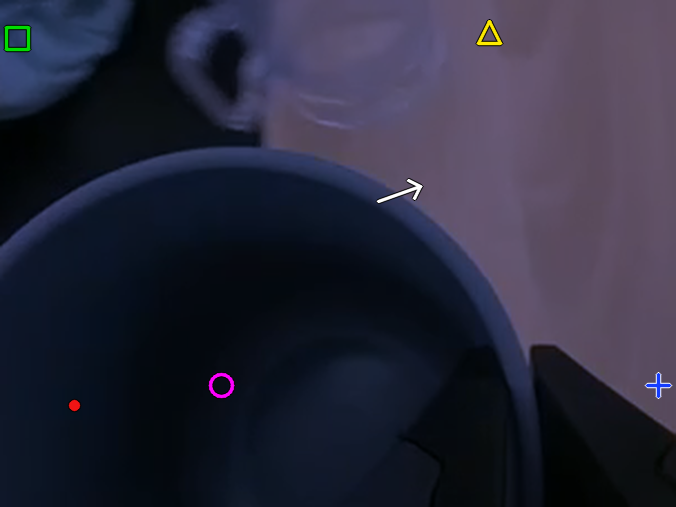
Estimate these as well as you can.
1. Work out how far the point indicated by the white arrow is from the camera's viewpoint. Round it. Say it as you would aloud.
Twenty-eight centimetres
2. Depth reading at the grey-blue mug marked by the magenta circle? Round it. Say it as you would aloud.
Sixteen centimetres
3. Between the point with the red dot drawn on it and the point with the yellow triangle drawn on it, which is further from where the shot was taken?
The point with the yellow triangle drawn on it
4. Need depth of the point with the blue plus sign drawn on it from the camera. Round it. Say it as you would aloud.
Twenty-three centimetres
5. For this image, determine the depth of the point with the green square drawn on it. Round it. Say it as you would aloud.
Thirty-five centimetres
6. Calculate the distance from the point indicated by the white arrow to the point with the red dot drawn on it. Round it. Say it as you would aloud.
Seventeen centimetres
